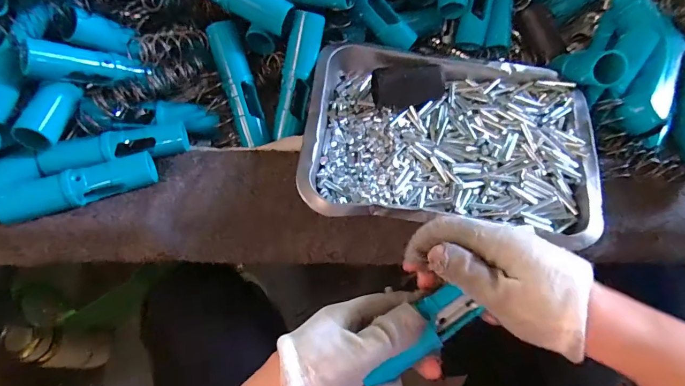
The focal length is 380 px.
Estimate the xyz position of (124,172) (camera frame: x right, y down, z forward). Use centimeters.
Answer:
(-18.4, -1.7, 31.8)

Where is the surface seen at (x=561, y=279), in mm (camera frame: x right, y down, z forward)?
(124, 49, 221)

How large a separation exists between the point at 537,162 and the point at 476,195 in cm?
6.3

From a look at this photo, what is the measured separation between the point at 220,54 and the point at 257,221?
0.526 feet

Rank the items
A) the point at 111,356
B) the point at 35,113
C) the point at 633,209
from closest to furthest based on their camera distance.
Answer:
1. the point at 35,113
2. the point at 633,209
3. the point at 111,356

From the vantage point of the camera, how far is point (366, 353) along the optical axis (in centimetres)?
22.8

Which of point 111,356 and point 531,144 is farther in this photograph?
point 111,356

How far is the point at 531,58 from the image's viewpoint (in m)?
0.45

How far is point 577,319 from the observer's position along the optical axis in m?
0.21

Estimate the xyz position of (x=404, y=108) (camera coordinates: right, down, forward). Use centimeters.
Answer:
(5.8, -8.0, 36.5)

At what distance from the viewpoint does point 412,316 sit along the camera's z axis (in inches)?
9.58

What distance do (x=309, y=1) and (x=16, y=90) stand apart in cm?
25.9

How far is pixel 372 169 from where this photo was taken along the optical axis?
1.119ft

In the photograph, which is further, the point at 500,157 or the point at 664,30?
the point at 664,30

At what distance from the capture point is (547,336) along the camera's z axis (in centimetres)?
22.3

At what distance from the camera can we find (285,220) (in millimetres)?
361

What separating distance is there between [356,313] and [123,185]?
0.719 ft

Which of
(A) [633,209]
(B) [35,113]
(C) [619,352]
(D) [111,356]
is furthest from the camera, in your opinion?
(D) [111,356]

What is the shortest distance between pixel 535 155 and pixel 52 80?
1.381 feet

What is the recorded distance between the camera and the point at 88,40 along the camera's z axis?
32.5 cm

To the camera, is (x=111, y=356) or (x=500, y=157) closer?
(x=500, y=157)

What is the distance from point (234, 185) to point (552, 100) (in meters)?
0.31

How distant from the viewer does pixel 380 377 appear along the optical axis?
0.24m
